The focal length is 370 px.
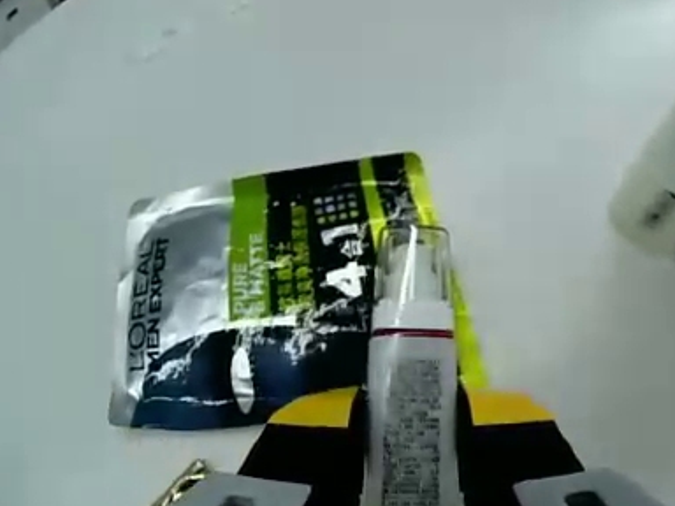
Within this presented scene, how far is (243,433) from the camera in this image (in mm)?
131

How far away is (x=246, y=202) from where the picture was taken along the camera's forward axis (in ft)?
0.587

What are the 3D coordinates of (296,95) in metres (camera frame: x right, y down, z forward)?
(-0.028, -0.096, 0.216)

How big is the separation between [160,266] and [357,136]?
0.404 feet

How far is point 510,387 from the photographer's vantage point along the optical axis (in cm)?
12.9

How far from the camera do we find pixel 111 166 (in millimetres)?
207

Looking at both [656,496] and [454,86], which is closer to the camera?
[656,496]

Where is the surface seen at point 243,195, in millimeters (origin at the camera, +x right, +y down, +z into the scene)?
(-48, -28, 181)

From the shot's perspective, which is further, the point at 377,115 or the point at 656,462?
the point at 377,115

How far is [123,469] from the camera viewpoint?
124mm

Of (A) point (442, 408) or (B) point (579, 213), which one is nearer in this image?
(A) point (442, 408)

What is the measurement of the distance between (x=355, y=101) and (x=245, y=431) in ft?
0.603

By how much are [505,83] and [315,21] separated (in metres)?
0.161

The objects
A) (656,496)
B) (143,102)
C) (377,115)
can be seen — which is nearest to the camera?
(656,496)

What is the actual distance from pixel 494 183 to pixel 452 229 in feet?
0.121

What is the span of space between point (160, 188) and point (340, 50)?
155 mm

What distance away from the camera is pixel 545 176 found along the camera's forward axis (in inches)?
6.81

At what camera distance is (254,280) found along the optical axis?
0.159 m

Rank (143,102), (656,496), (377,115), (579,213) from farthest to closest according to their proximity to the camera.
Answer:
(143,102), (377,115), (579,213), (656,496)

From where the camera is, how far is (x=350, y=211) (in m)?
0.171

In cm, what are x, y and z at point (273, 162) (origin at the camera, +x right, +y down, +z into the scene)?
(-3.5, -4.7, 19.1)

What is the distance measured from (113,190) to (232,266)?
106 millimetres

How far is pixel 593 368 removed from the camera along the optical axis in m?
0.126
